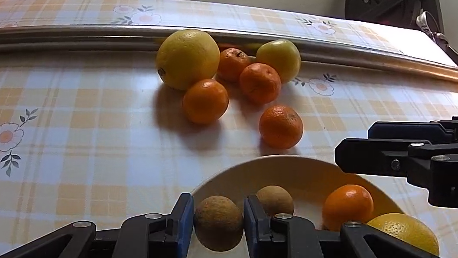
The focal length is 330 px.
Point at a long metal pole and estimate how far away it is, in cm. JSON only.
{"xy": [43, 38], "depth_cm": 29.2}
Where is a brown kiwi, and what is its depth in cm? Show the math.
Location: (219, 222)
Opposite edges: (218, 195), (218, 251)
Span in the image = 251 - 195 = 56 px
Physical span ≈ 2.4 cm
Depth = focal length · physical span / span in the image = 330 · 2.4 / 56 = 14.1 cm
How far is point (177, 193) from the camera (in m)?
0.23
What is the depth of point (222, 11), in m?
0.44
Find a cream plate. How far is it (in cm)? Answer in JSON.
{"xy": [308, 179], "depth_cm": 23.5}
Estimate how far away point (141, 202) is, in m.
0.21
